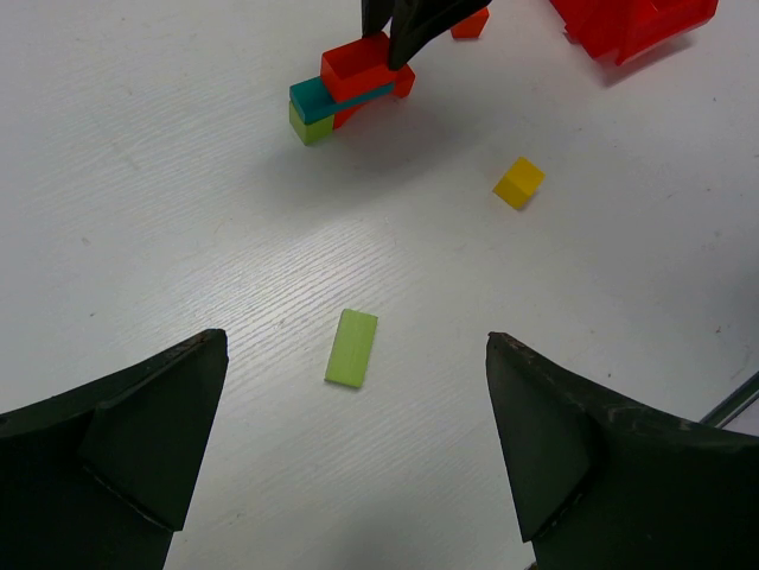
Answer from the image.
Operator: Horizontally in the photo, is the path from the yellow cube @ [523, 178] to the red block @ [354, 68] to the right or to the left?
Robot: left
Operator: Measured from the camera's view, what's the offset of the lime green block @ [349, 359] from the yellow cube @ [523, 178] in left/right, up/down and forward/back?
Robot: left by 13.1 cm / down by 13.1 cm / back by 4.1 cm
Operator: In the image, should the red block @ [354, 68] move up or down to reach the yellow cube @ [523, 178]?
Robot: down
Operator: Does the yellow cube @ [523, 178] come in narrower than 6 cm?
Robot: yes
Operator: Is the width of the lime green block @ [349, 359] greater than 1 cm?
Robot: yes
